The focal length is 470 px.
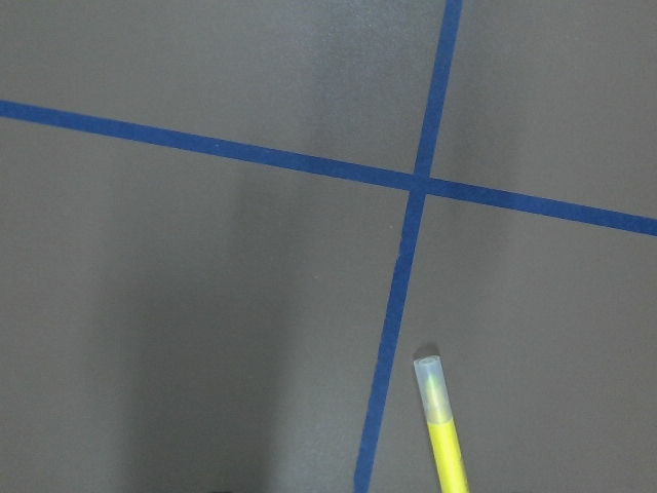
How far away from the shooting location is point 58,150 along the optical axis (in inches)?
10.51

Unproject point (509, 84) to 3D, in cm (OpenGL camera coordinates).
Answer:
(10.4, 9.2, -27.2)

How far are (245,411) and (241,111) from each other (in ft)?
0.564

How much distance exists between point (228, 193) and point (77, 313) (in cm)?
11.0

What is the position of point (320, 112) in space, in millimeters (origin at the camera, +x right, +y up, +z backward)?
(-4, 75, -270)

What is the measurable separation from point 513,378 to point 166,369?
7.90 inches

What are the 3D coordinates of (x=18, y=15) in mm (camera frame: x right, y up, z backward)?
(-175, 129, -265)

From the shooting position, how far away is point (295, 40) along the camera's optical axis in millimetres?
269

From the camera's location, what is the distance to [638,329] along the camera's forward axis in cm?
27.7

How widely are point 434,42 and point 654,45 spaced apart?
0.128 m

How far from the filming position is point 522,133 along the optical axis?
0.272 metres

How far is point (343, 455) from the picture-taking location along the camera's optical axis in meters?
0.275

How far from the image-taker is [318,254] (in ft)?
0.892

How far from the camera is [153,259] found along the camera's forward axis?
10.62 inches

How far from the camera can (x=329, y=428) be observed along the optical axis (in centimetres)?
27.4

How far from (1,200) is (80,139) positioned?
0.186ft

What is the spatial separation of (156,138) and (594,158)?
252mm

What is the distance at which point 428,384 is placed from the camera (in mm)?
273
